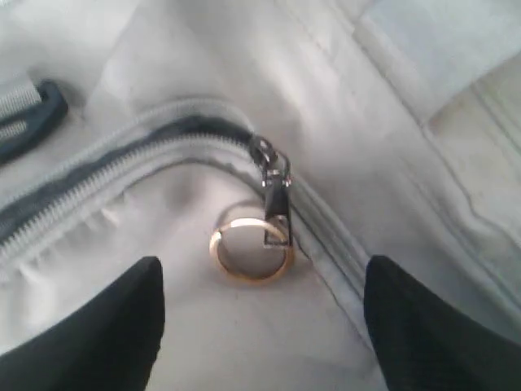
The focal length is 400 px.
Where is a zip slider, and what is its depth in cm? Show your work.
Pixel: (273, 163)
Endpoints: (267, 141), (284, 247)
Size in pixels = √((284 - 267)² + (247 - 141)²) = 107 px
Real size ≈ 4.0 cm
Depth = focal length × real size / size in pixels = 400 × 4.0 / 107 = 15.0 cm
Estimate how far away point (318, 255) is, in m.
0.153
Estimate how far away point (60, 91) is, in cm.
16.6
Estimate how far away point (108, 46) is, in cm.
16.8
